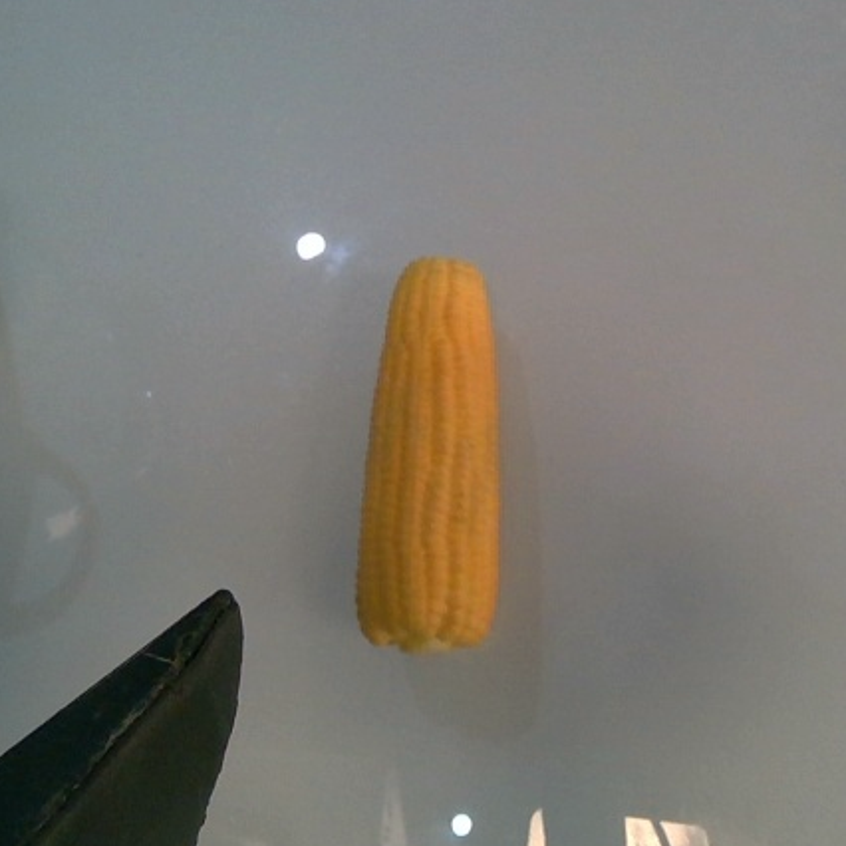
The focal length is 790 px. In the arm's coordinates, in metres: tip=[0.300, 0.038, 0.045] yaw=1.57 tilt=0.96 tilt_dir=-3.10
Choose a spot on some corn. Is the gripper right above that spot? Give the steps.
Corn: at (431, 461)
Going straight down, the gripper lands at: (552, 747)
Gap right in the image ~ -0.040 m
Gap up in the image ~ 0.087 m
Image right, in the arm's axes = (cos(yaw), sin(yaw)) = (cos(1.57), sin(1.57)) = (0.001, 1.000)
Image up, in the arm's axes = (-sin(yaw), cos(yaw)) = (-1.000, 0.001)
Move = gap right * image right + gap up * image up = -0.040 * (0.001, 1.000) + 0.087 * (-1.000, 0.001) = (-0.087, -0.040) m
Goal = tip + move = (0.300, 0.038) + (-0.087, -0.040) = (0.213, -0.002) m
Length of the move = sqrt((-0.087)**2 + (-0.040)**2) = 0.096 m
Lined up (within 0.02 m)? 0.096 >= 0.02, so no
